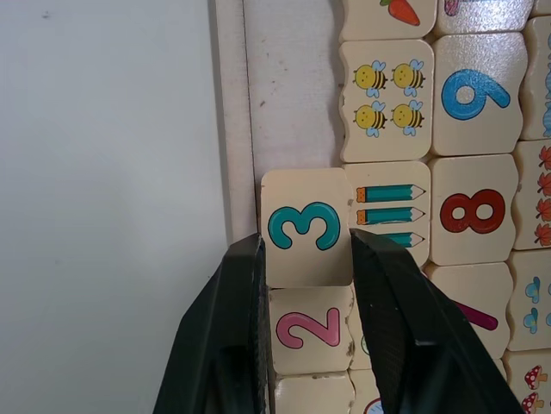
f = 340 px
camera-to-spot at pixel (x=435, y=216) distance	0.109 meters
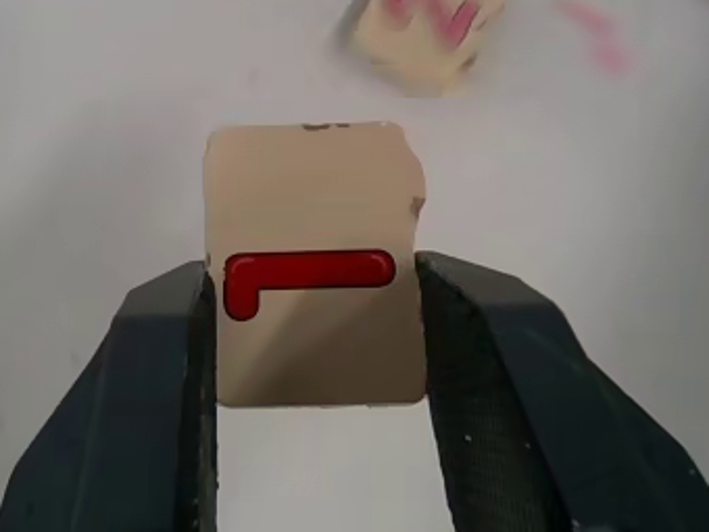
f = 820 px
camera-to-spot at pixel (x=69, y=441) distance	0.067 meters
